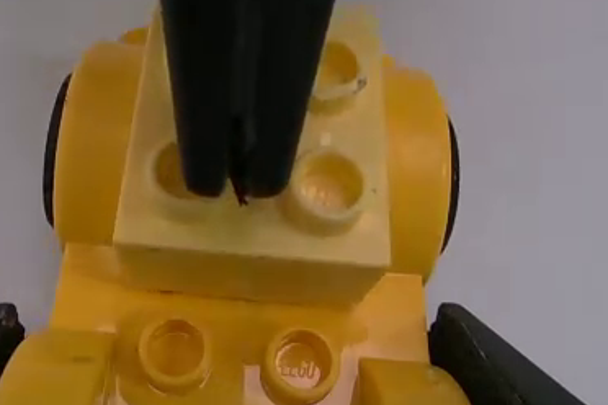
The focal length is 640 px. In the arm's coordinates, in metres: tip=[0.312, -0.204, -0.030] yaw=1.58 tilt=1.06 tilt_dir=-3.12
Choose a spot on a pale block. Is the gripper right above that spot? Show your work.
Pale block: pixel (252, 275)
Going straight down, the gripper lands at: (216, 343)
Offset right in the picture ≈ 0.005 m
Offset up in the picture ≈ 0.002 m
Picture right, in the arm's axes = (cos(yaw), sin(yaw)) = (cos(1.58), sin(1.58)) = (-0.009, 1.000)
Picture up, in the arm's axes = (-sin(yaw), cos(yaw)) = (-1.000, -0.009)
Move = offset right · picture right + offset up · picture up = 0.005 · (-0.009, 1.000) + 0.002 · (-1.000, -0.009) = (-0.002, 0.005) m
Goal = tip + move = (0.312, -0.204) + (-0.002, 0.005) = (0.310, -0.199) m
Length of the move = √((-0.002)² + 0.005²) = 0.005 m
Lined up (within 0.02 m)? 0.005 < 0.02, so yes
